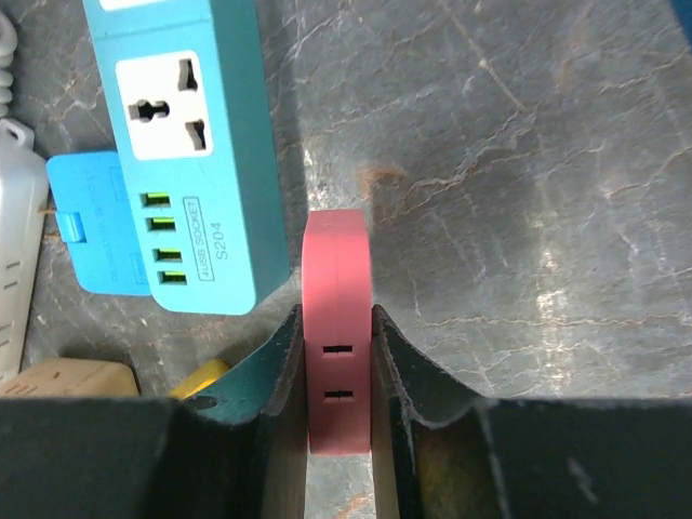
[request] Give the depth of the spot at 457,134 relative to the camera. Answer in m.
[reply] 0.164 m
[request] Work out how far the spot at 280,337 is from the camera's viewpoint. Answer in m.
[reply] 0.112 m
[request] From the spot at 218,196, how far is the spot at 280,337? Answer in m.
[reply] 0.074 m
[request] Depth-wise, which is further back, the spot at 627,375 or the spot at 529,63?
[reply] the spot at 627,375
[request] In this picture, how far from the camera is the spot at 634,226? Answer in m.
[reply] 0.157 m
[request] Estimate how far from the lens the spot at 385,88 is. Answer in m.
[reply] 0.166 m
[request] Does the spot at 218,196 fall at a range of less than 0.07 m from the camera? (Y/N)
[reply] N
